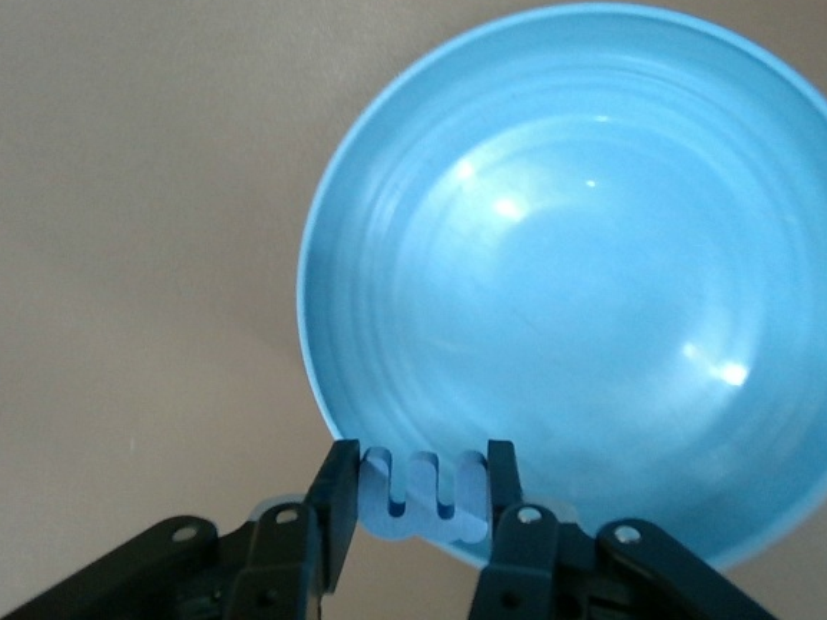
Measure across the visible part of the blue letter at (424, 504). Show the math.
Real span ≈ 2.1 cm
Edges: (423, 538), (427, 452)
Apparent span = √((427 − 423)² + (538 − 452)²) = 86 px
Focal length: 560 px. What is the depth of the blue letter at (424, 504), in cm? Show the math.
Depth = focal length × real span / apparent span = 560 × 2.1 / 86 = 13.7 cm
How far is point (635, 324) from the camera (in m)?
0.204
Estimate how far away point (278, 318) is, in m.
0.228
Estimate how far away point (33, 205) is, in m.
0.239
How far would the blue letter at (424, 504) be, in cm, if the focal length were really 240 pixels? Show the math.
Depth = focal length × real span / apparent span = 240 × 2.1 / 86 = 5.9 cm
